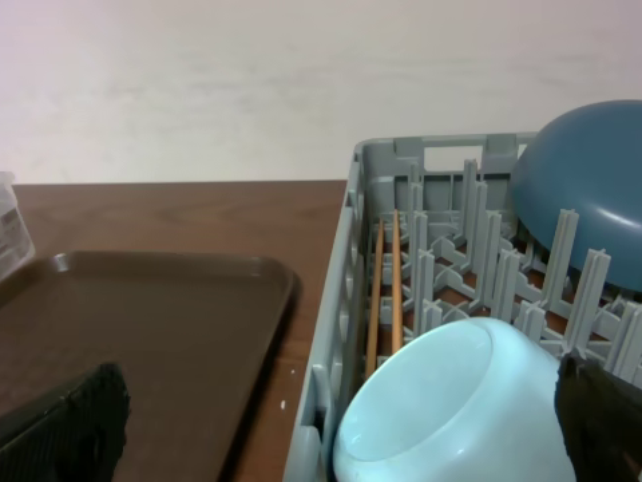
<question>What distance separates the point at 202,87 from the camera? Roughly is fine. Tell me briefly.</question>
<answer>Close to 0.59 meters.</answer>
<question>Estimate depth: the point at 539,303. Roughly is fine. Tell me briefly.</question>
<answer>Looks like 0.34 meters.</answer>
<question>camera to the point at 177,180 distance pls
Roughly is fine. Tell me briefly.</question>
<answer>Depth: 0.68 meters.</answer>
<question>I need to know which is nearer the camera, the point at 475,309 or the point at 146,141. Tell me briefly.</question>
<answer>I'd say the point at 475,309.</answer>
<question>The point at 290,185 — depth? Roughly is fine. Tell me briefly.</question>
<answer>0.63 meters.</answer>
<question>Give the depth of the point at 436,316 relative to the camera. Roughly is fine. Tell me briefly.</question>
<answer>Maybe 0.23 meters.</answer>
